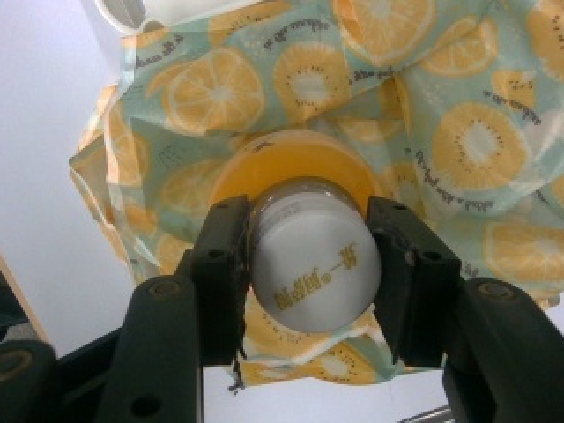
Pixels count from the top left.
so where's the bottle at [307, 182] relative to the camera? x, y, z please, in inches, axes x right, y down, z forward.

(0.5, -0.4, 4.6)

